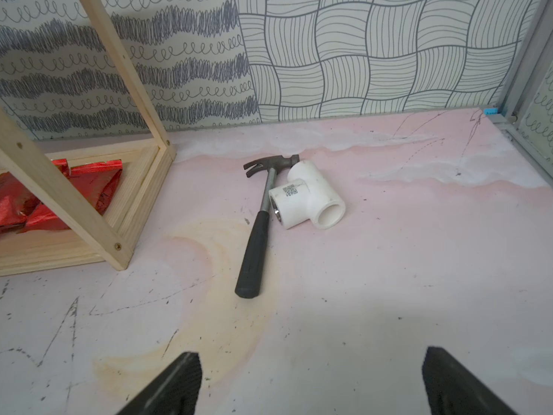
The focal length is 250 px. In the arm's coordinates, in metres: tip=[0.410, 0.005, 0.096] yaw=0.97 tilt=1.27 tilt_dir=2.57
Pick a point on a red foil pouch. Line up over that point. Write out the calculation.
Red foil pouch: at (97, 183)
Spot straight below the gripper: (319, 412)
Offset right in the image: about -0.234 m
Offset up in the image: about 0.182 m
Image right, in the arm's axes = (cos(yaw), sin(yaw)) = (cos(0.97), sin(0.97)) = (0.565, 0.825)
Image up, in the arm's axes = (-sin(yaw), cos(yaw)) = (-0.825, 0.565)
Move = offset right * image right + offset up * image up = -0.234 * (0.565, 0.825) + 0.182 * (-0.825, 0.565) = (-0.282, -0.090) m
New position = tip + move = (0.410, 0.005) + (-0.282, -0.090) = (0.128, -0.085) m
Distance to move = sqrt((-0.282)^2 + (-0.090)^2) = 0.296 m
Lined up before moving (within 0.02 m)? 0.296 >= 0.02, so no
